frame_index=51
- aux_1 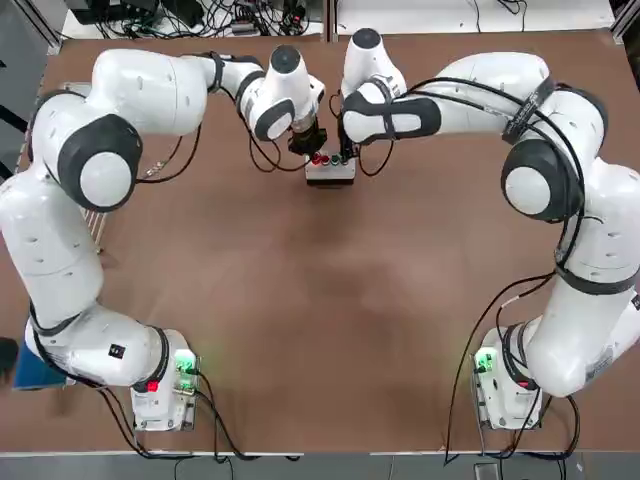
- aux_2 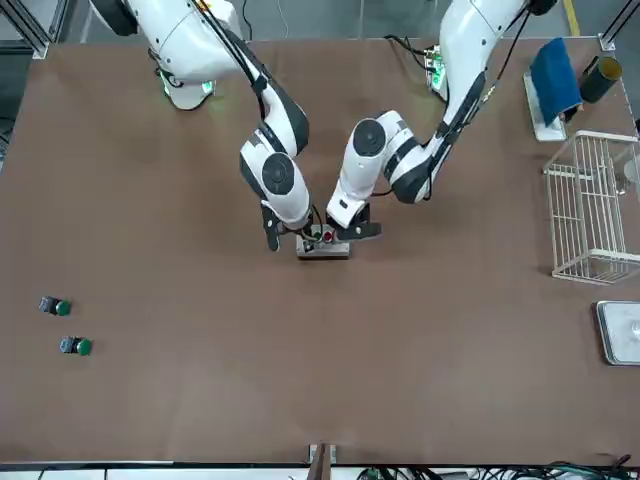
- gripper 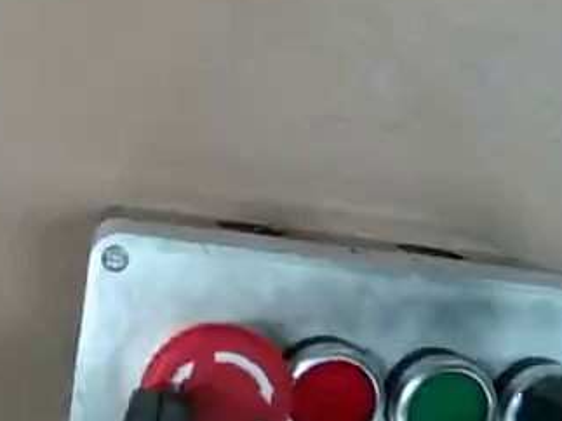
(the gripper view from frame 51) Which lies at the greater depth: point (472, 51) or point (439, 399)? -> point (472, 51)
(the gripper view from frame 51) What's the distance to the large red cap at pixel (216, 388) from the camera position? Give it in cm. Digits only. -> 16.5
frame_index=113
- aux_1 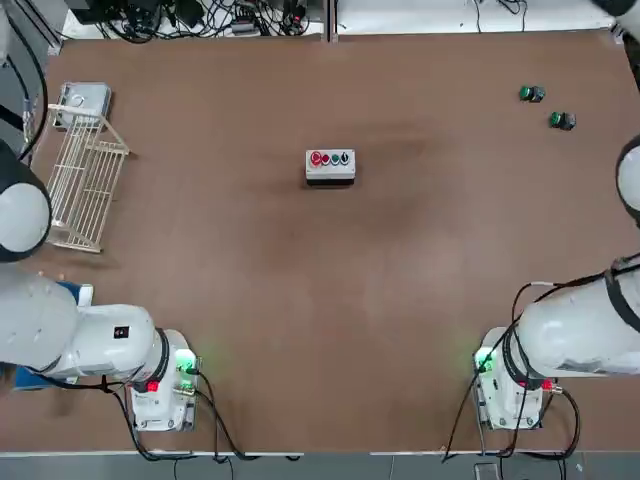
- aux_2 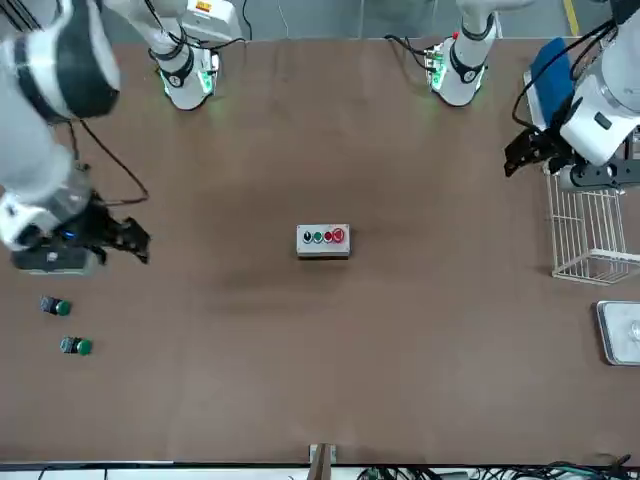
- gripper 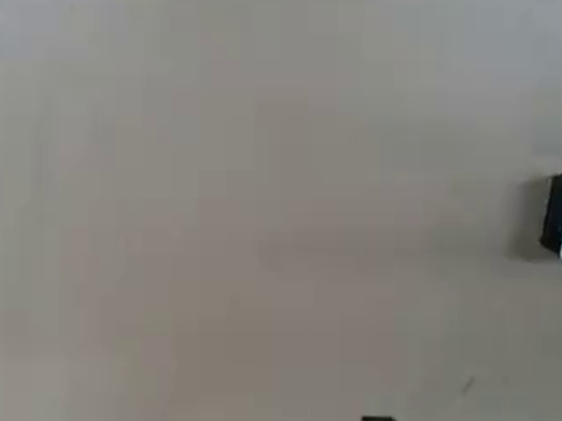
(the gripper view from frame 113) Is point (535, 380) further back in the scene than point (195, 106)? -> Yes
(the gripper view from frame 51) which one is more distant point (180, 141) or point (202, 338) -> point (180, 141)
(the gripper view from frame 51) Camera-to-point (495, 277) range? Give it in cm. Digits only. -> 20.0
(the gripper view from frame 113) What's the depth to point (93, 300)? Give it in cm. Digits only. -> 60.8
